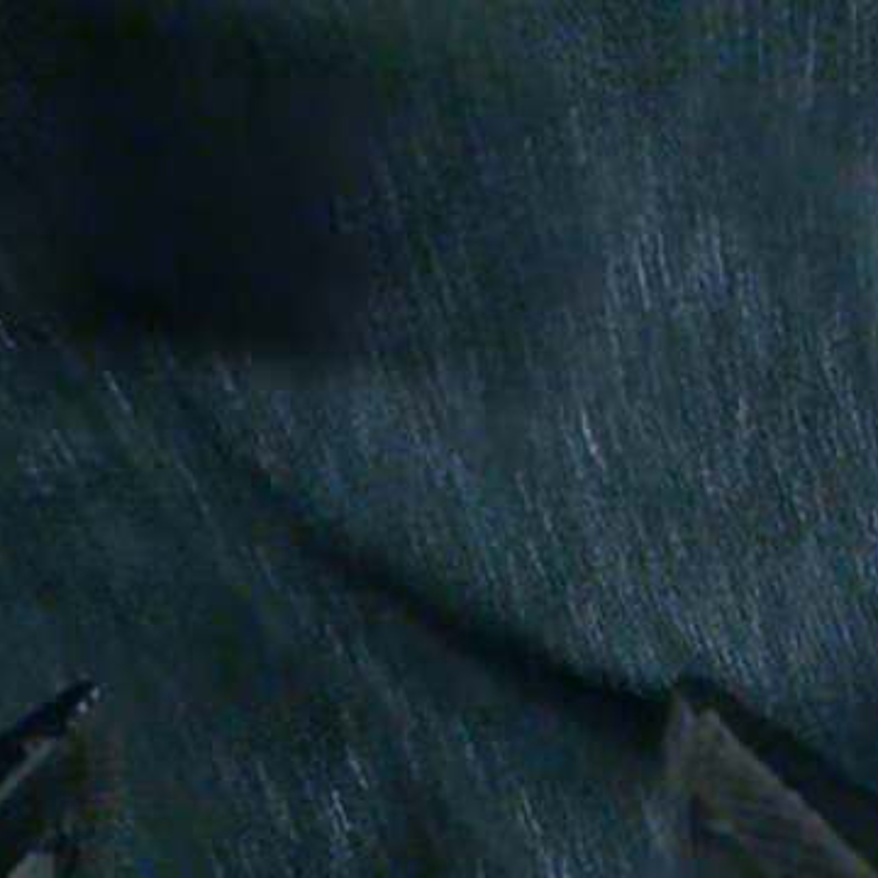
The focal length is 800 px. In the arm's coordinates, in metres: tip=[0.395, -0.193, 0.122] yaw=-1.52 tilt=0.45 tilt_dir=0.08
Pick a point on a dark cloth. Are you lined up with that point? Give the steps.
Dark cloth: at (381, 374)
Going straight down, the gripper lands at: (378, 563)
Offset right in the picture: about 0.000 m
Offset up in the picture: about 0.051 m
Picture right, in the arm's axes = (cos(yaw), sin(yaw)) = (cos(-1.52), sin(-1.52)) = (0.051, -0.999)
Picture up, in the arm's axes = (-sin(yaw), cos(yaw)) = (0.999, 0.051)
Move = offset right * picture right + offset up * picture up = 0.000 * (0.051, -0.999) + 0.051 * (0.999, 0.051) = (0.051, 0.003) m
Goal = tip + move = (0.395, -0.193) + (0.051, 0.003) = (0.446, -0.190) m
Length of the move = sqrt(0.051^2 + 0.003^2) = 0.051 m
Lined up (within 0.02 m)? 0.051 >= 0.02, so no
